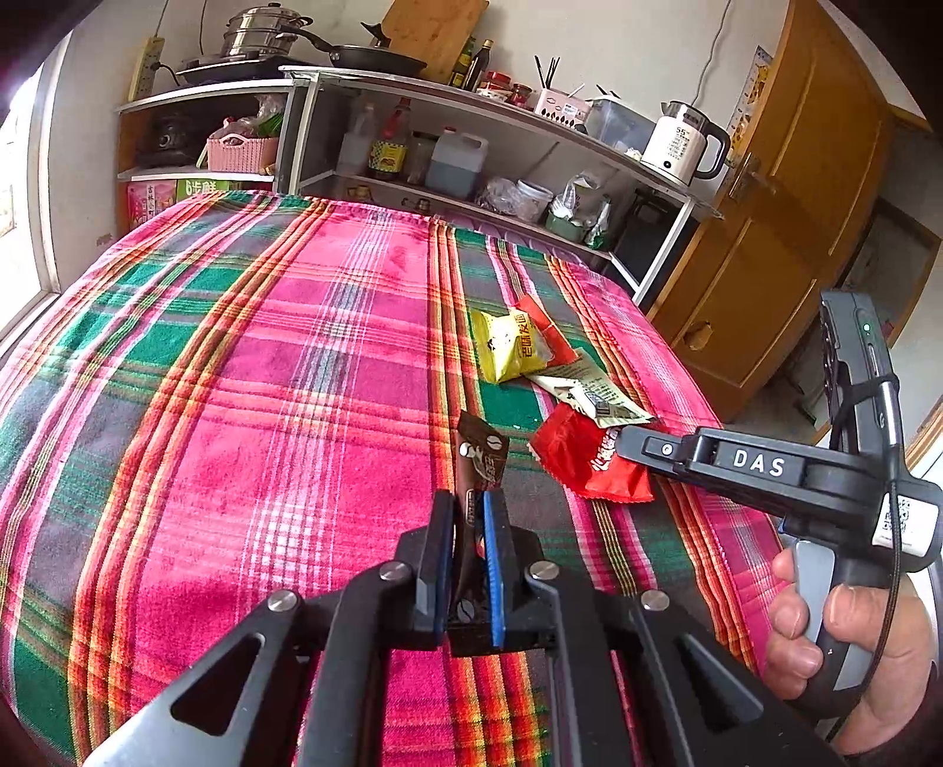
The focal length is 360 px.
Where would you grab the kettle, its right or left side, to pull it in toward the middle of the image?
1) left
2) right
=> 1
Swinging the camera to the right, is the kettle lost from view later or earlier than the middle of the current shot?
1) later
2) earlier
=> 1
